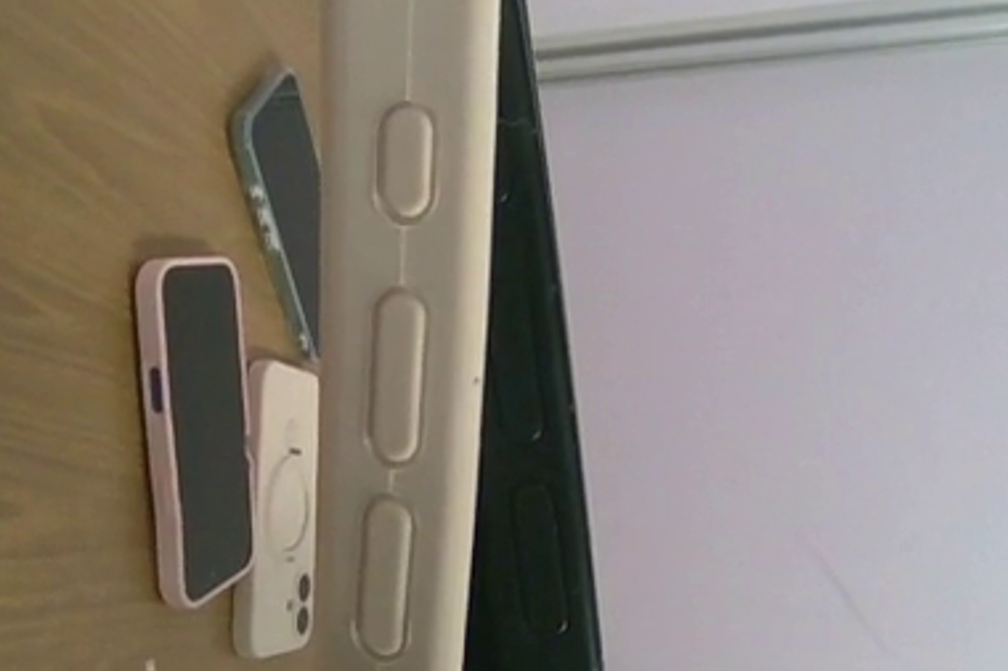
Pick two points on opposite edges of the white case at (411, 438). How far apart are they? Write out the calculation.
Physical size ≈ 1.1 cm
Edge pixels: (323, 438), (479, 439)
Apparent size = sqrt((479 - 323)^2 + (439 - 438)^2) = 156 px
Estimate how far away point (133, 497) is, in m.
0.43
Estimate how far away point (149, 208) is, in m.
0.44
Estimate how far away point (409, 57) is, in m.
0.07
